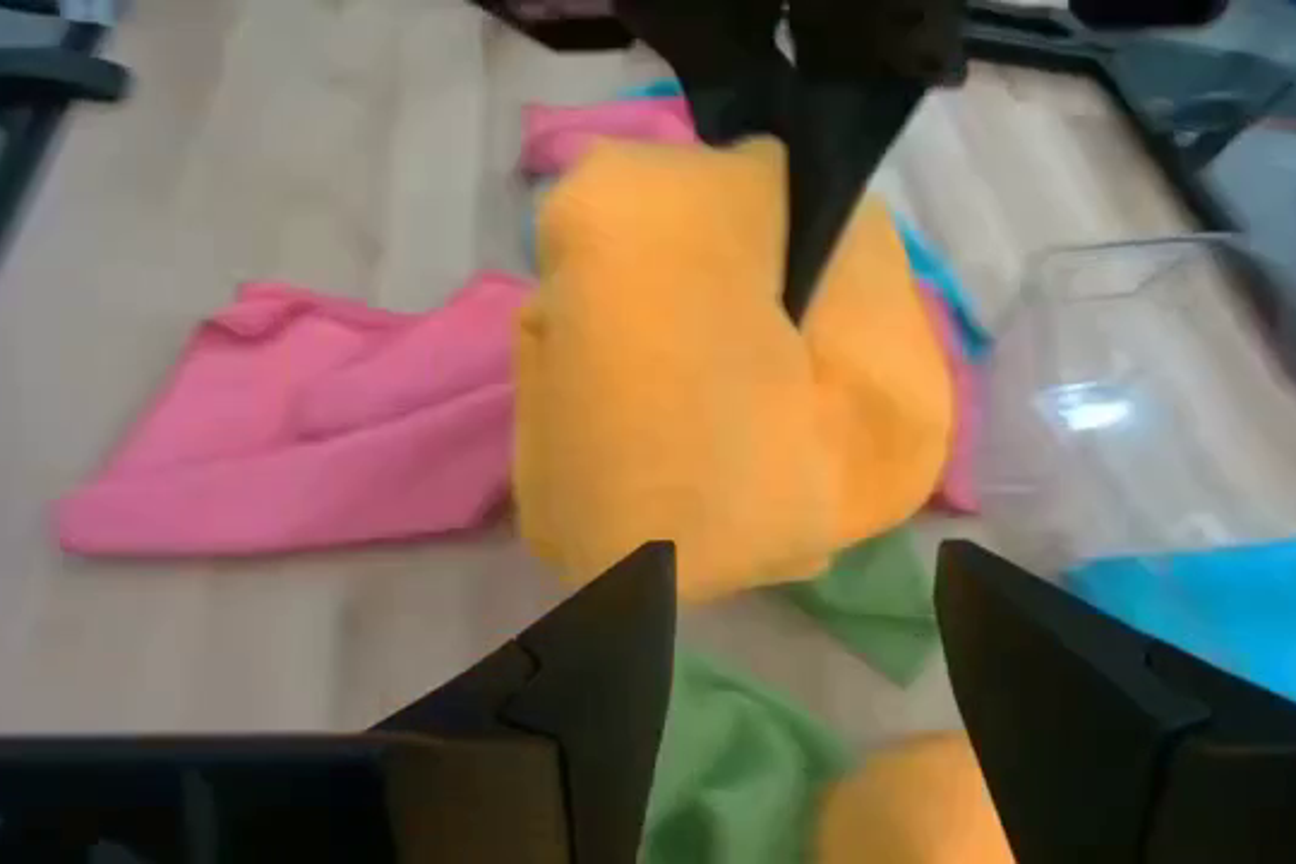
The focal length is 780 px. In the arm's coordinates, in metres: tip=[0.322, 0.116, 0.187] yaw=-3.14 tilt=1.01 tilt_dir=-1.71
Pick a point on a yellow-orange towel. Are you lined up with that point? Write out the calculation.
Yellow-orange towel: pixel (733, 433)
Going straight down, the gripper lands at: (646, 830)
Error right in the image ≈ -0.005 m, ignoring height (the point only appears right of the landing spot because of the viewpoint)
Error up in the image ≈ 0.050 m
Image right, in the arm's axes = (cos(yaw), sin(yaw)) = (cos(-3.14), sin(-3.14)) = (-1.000, -0.002)
Image up, in the arm's axes = (-sin(yaw), cos(yaw)) = (0.002, -1.000)
Move = error right × image right + error up × image up = -0.005 × (-1.000, -0.002) + 0.050 × (0.002, -1.000) = (0.005, -0.050) m
Target = tip + move = (0.322, 0.116) + (0.005, -0.050) = (0.327, 0.066) m
Distance to move = √(0.005² + (-0.050)²) = 0.050 m
Lined up (within 0.02 m)? 0.050 ≥ 0.02, so no
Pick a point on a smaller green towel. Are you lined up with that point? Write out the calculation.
Smaller green towel: pixel (865, 601)
Going straight down, the gripper lands at: (646, 830)
Error right in the image ≈ 0.079 m
Error up in the image ≈ 0.083 m
Image right, in the arm's axes = (cos(yaw), sin(yaw)) = (cos(-3.14), sin(-3.14)) = (-1.000, -0.002)
Image up, in the arm's axes = (-sin(yaw), cos(yaw)) = (0.002, -1.000)
Move = error right × image right + error up × image up = 0.079 × (-1.000, -0.002) + 0.083 × (0.002, -1.000) = (-0.079, -0.083) m
Target = tip + move = (0.322, 0.116) + (-0.079, -0.083) = (0.243, 0.033) m
Distance to move = √((-0.079)² + (-0.083)²) = 0.115 m
Lined up (within 0.02 m)? 0.115 ≥ 0.02, so no
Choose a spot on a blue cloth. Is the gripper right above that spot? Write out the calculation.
Blue cloth: pixel (1287, 610)
Going straight down, the gripper lands at: (646, 830)
Error right in the image ≈ 0.278 m
Error up in the image ≈ 0.094 m
Image right, in the arm's axes = (cos(yaw), sin(yaw)) = (cos(-3.14), sin(-3.14)) = (-1.000, -0.002)
Image up, in the arm's axes = (-sin(yaw), cos(yaw)) = (0.002, -1.000)
Move = error right × image right + error up × image up = 0.278 × (-1.000, -0.002) + 0.094 × (0.002, -1.000) = (-0.278, -0.095) m
Target = tip + move = (0.322, 0.116) + (-0.278, -0.095) = (0.044, 0.021) m
Distance to move = √((-0.278)² + (-0.095)²) = 0.294 m
Lined up (within 0.02 m)? 0.294 ≥ 0.02, so no
